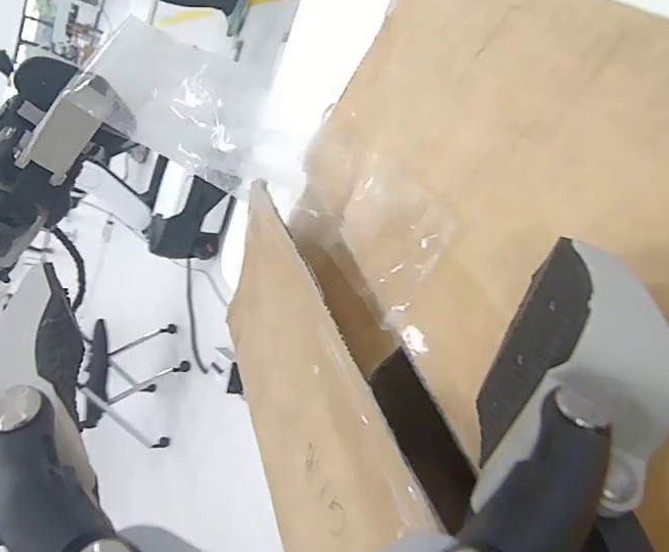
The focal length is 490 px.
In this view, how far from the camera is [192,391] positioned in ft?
7.550

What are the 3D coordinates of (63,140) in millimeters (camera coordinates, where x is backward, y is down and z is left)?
(-214, -62, 126)

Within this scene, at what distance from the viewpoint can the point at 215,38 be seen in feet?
9.795

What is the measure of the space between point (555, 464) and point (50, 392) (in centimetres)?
8.2

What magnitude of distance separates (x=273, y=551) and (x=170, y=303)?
1.569 m

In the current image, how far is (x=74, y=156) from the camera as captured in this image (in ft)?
0.721

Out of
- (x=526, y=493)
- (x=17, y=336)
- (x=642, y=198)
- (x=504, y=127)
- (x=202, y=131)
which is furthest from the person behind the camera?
(x=202, y=131)

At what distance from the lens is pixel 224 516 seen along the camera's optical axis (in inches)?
73.56

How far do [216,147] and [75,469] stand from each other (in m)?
0.172

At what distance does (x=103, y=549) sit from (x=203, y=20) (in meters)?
3.800

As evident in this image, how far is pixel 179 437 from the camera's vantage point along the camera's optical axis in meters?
2.333

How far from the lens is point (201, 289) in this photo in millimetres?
2461

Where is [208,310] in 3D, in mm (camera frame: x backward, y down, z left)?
(-2327, 171, 619)

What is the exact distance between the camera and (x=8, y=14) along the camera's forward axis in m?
5.696

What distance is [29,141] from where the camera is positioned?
0.218 metres

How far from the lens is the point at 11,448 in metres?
0.071

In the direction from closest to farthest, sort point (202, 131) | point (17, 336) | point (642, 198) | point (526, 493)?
1. point (526, 493)
2. point (17, 336)
3. point (642, 198)
4. point (202, 131)

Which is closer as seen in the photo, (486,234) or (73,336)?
(73,336)

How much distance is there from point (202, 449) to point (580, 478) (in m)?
2.251

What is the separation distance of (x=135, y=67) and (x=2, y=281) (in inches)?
6.61

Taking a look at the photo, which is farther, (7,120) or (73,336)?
(7,120)

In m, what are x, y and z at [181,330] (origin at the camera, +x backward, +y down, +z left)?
(-2.551, 0.295, 0.819)

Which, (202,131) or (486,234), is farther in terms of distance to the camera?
(202,131)
